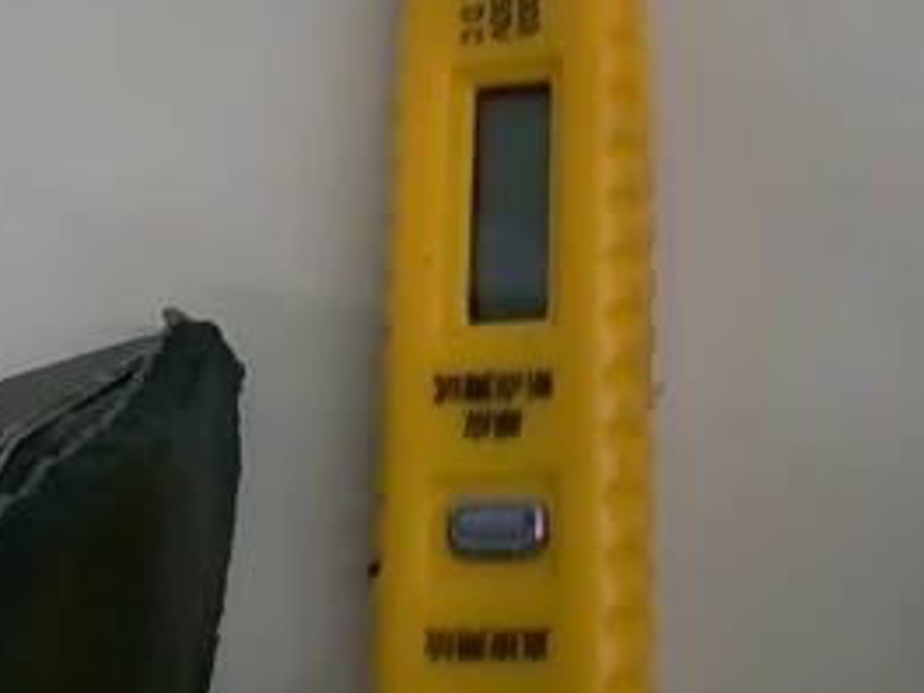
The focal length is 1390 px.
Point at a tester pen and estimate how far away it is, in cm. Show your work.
Position in the image: (516, 222)
Opposite edges: (397, 197), (649, 197)
Size in the image = 649 - 397 = 252 px
Physical size ≈ 1.8 cm
Distance = focal length · physical size / size in the image = 1390 · 1.8 / 252 = 9.9 cm
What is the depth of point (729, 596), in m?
0.100
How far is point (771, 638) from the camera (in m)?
0.100
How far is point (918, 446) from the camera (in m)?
0.104
